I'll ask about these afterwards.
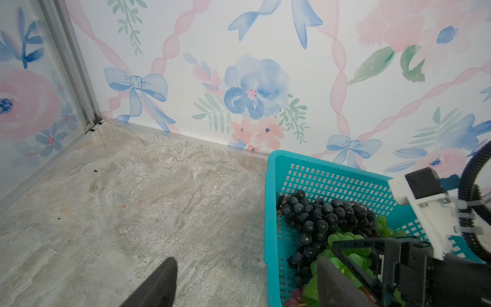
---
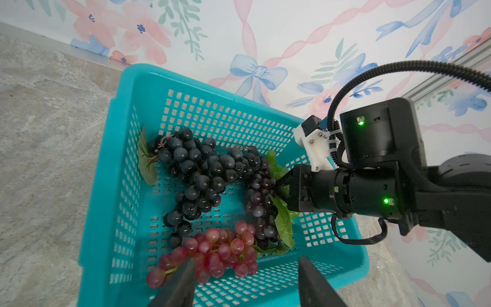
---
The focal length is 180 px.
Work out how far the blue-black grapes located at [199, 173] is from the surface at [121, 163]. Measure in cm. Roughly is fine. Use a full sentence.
The vector from the blue-black grapes located at [199, 173] to the surface at [121, 163] has a length of 9 cm.
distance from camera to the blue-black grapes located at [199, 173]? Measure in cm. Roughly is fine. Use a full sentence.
In this image, the depth of the blue-black grapes located at [199, 173] is roughly 23 cm.
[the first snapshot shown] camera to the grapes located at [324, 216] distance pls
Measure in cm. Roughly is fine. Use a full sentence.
Relative to the camera, the grapes located at [324, 216] sit at a depth of 31 cm.
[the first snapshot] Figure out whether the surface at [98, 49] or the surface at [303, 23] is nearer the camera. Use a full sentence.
Of the surface at [98, 49] and the surface at [303, 23], the one nearer the lens is the surface at [303, 23].
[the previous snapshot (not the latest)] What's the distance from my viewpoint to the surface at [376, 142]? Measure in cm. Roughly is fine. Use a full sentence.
The distance from the camera to the surface at [376, 142] is 49 cm.
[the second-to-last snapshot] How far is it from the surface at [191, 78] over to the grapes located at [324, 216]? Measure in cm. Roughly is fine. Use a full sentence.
The distance of the surface at [191, 78] from the grapes located at [324, 216] is about 39 cm.
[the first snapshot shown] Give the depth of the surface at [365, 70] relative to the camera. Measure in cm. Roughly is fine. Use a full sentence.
The depth of the surface at [365, 70] is 39 cm.
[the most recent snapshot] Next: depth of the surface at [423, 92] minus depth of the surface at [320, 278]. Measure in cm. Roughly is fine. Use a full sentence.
The depth offset of the surface at [423, 92] relative to the surface at [320, 278] is 48 cm.
